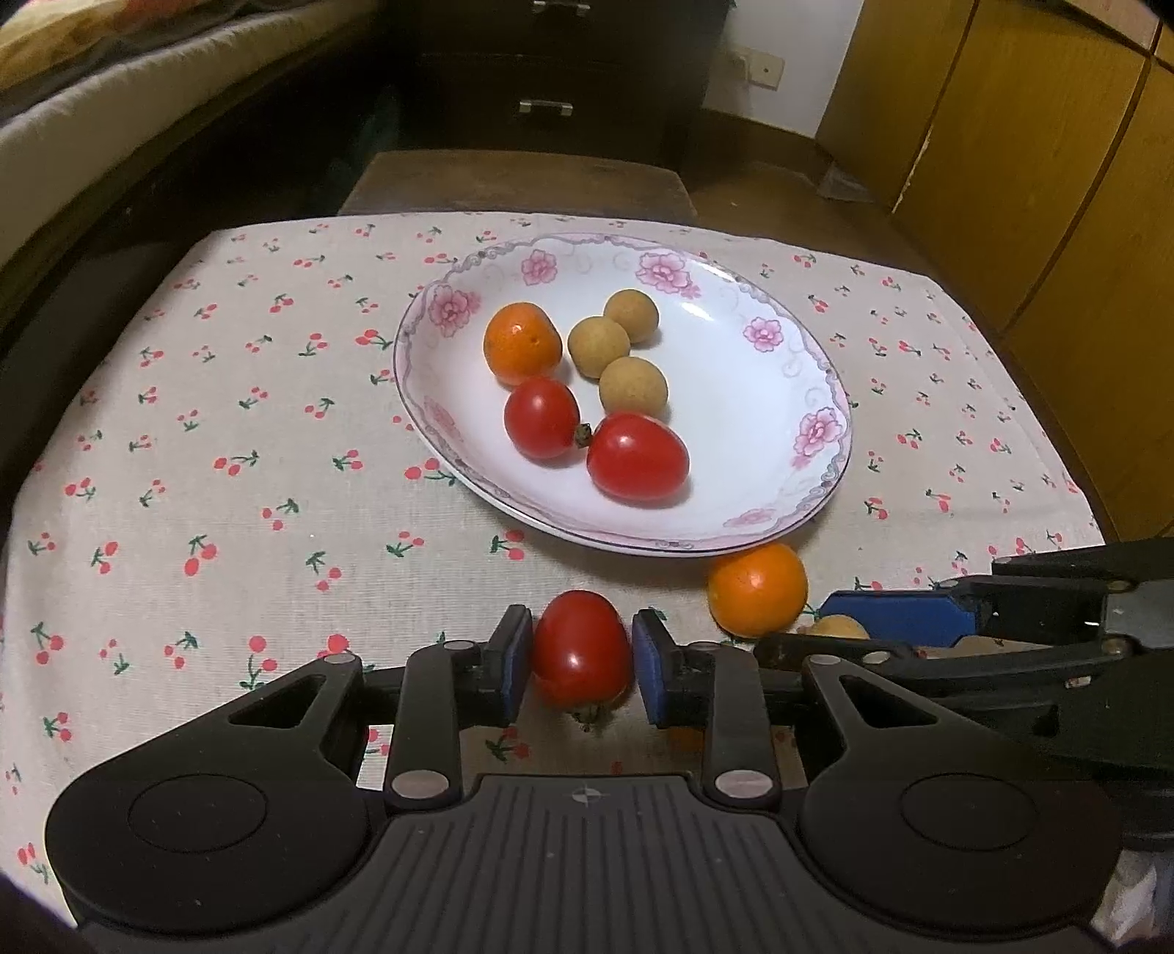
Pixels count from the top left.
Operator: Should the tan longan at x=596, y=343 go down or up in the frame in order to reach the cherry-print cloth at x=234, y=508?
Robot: down
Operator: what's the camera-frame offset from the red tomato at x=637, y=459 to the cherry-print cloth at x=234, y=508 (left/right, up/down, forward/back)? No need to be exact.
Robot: left: 0.15 metres, then down: 0.02 metres, then back: 0.01 metres
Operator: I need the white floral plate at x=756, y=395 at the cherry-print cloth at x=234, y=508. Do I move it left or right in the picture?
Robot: left
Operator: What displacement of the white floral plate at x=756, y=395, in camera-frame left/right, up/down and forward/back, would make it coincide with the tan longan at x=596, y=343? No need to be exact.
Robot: left: 0.07 metres, then up: 0.02 metres, then back: 0.02 metres
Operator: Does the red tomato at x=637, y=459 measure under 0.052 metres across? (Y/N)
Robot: Y
